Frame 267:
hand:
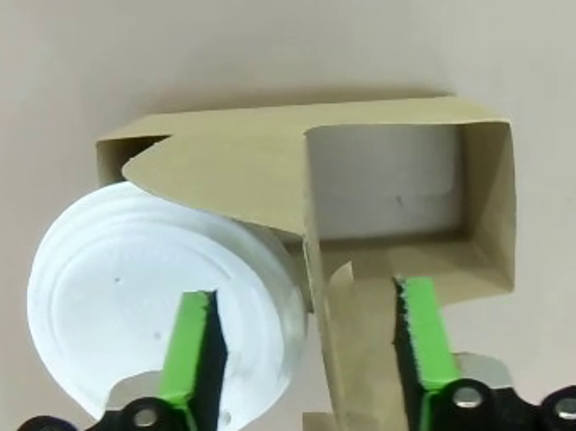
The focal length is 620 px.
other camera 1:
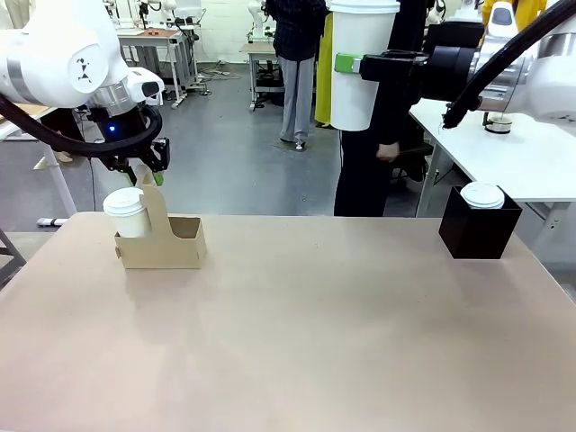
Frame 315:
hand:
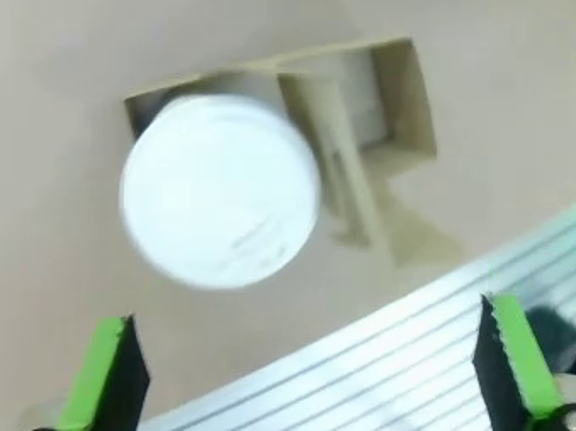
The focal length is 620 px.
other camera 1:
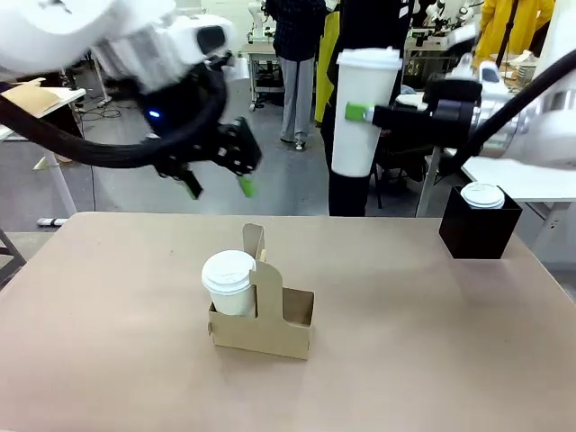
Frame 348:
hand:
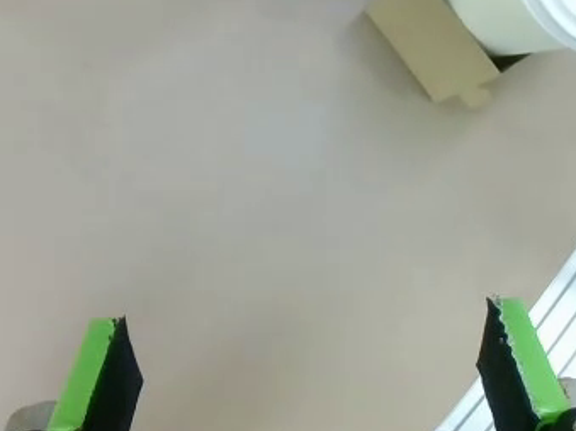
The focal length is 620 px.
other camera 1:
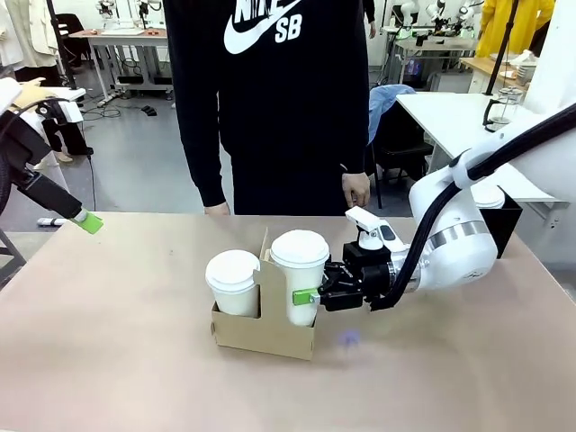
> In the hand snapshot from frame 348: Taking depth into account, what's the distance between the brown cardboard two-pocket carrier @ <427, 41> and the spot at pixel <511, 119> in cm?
11.2cm
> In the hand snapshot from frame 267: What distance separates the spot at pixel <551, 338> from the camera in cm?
37.4cm
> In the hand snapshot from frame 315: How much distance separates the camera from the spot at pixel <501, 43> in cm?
47.3cm
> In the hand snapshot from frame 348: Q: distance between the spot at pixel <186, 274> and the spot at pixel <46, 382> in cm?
11.6cm
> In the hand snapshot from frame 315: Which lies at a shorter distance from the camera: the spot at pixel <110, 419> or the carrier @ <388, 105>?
the spot at pixel <110, 419>
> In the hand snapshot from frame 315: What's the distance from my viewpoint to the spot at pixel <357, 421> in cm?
70.2cm
